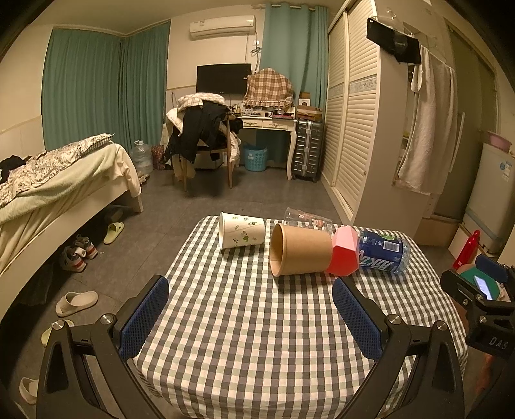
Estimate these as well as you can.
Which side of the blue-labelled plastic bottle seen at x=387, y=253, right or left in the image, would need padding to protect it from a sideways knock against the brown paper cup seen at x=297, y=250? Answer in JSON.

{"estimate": "left"}

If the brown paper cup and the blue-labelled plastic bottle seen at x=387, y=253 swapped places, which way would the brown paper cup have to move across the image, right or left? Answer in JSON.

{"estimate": "right"}

